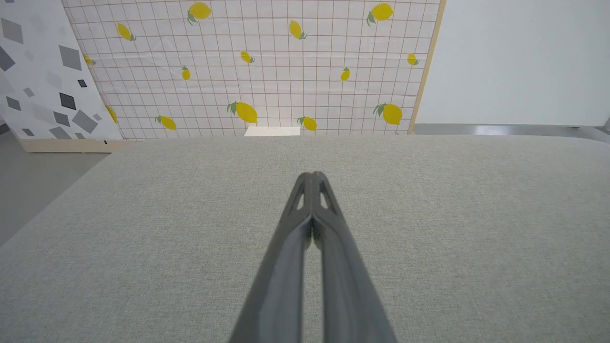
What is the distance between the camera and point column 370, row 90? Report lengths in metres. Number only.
0.909
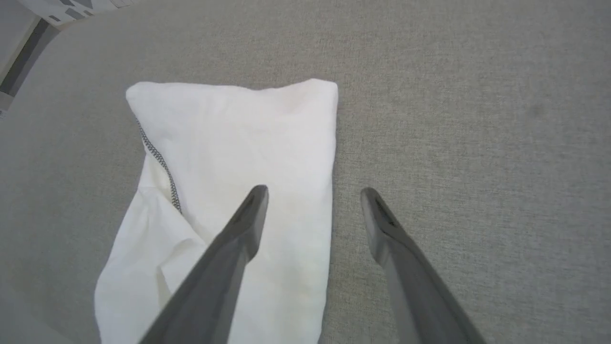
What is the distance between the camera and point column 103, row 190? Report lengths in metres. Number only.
0.227
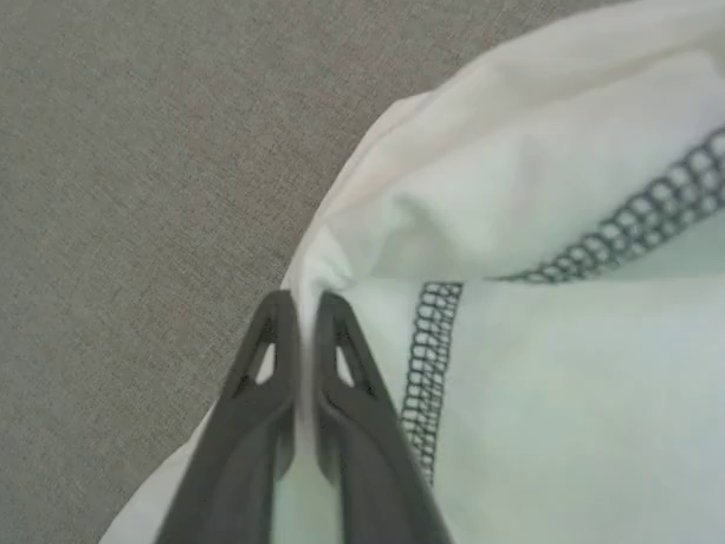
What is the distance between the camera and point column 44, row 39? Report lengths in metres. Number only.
0.253
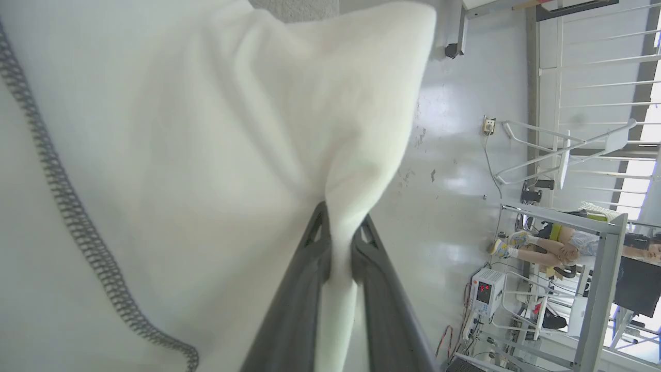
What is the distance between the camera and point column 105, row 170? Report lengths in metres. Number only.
0.118
